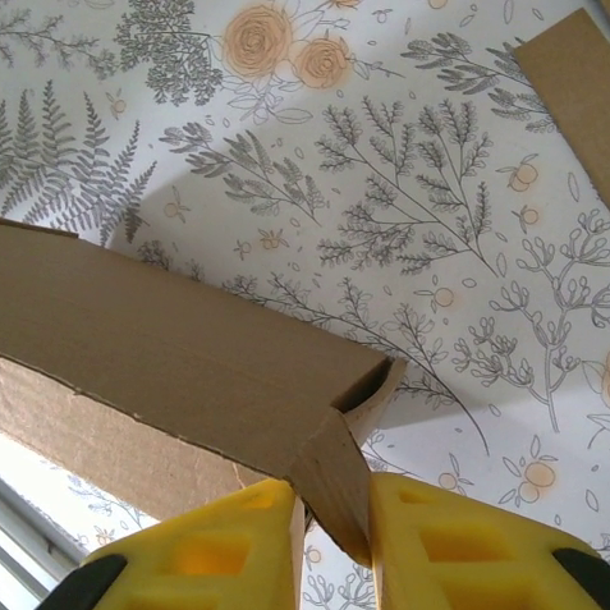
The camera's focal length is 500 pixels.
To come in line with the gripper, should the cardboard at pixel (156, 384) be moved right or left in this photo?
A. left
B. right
B. right
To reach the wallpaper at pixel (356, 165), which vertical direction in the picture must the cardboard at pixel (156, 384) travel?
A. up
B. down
A. up
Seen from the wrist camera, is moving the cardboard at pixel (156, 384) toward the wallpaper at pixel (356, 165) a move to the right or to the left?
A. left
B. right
B. right
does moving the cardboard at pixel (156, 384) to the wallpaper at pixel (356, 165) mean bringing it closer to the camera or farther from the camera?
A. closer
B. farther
B. farther
